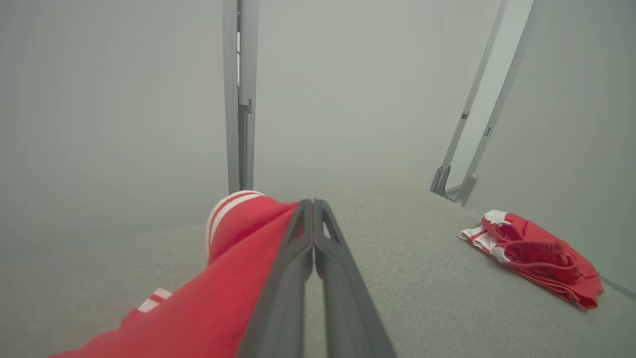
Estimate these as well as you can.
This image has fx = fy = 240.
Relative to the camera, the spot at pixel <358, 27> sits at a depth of 651 millimeters.
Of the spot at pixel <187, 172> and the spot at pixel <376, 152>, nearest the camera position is the spot at pixel <187, 172>.
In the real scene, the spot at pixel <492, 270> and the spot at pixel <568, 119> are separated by 846 millimeters, point to point.
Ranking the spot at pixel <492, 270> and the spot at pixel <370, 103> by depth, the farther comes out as the spot at pixel <370, 103>.
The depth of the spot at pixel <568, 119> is 793 millimeters.
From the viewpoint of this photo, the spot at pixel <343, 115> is 755 millimeters away.
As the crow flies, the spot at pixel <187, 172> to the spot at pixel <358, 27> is 586 millimeters.
